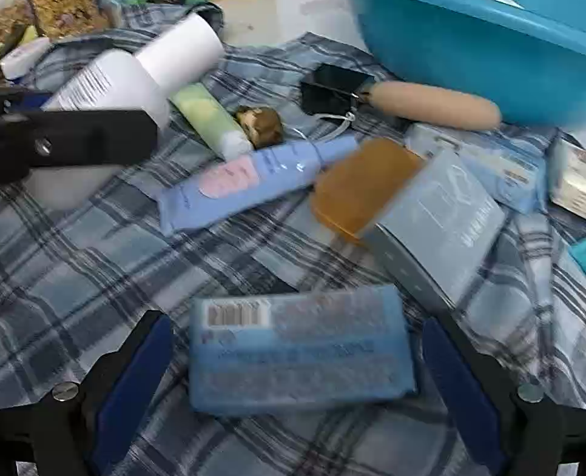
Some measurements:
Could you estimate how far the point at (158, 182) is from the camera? about 207 mm
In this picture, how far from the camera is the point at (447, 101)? about 178 mm
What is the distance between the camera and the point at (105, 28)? about 383 mm
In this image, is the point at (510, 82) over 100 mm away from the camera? yes
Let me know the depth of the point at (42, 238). about 186 mm
